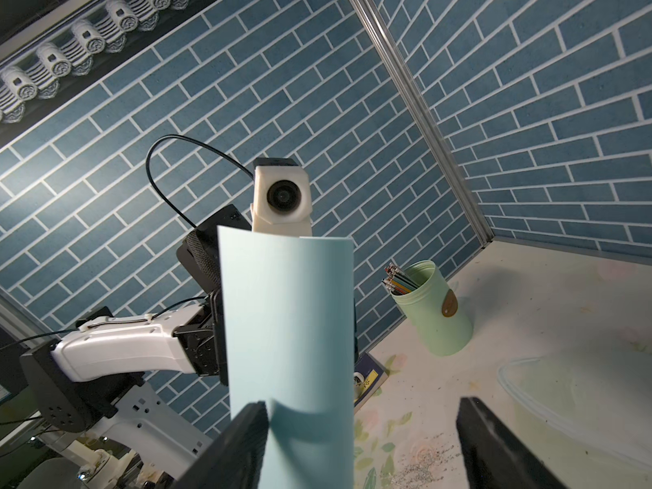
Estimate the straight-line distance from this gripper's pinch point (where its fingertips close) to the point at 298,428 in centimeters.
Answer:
2.0

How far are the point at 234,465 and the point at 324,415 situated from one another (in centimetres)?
2.8

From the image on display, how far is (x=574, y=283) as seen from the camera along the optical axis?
45.6 cm

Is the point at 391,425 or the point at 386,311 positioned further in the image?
the point at 386,311

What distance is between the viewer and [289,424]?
88 mm

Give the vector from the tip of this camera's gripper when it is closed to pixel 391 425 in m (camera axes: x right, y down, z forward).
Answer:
(0.112, 0.258, 0.394)

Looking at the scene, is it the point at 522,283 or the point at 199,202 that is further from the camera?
the point at 199,202

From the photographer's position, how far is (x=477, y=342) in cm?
50.3

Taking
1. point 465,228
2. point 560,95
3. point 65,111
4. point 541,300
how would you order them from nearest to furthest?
point 560,95, point 541,300, point 65,111, point 465,228

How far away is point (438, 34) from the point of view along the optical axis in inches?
21.55

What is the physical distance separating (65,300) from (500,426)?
856mm

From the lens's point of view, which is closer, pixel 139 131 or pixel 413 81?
pixel 139 131

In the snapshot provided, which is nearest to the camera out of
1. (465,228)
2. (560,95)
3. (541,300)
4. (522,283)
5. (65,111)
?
(560,95)

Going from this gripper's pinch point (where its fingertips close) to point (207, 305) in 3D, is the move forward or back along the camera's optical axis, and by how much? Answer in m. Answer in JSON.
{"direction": "forward", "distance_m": 0.219}

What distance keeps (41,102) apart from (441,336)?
0.89 metres

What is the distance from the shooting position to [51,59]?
1.972 feet

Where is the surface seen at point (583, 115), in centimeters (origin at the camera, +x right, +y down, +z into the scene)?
(40.0, -18.8, 39.0)

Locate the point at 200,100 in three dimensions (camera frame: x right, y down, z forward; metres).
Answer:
(-0.274, -0.297, 0.654)

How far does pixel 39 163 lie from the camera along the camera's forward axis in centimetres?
62.6

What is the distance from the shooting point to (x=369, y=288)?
782 mm

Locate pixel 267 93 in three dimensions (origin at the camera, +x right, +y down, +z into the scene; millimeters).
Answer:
(-133, -330, 675)

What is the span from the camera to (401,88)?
0.71 meters

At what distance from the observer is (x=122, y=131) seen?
0.64 metres

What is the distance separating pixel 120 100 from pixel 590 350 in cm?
95.3

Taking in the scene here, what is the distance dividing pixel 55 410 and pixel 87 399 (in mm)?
37

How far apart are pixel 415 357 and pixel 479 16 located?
0.61 meters

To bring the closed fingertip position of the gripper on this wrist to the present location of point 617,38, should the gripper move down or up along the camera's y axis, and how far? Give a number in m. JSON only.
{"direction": "up", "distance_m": 0.293}
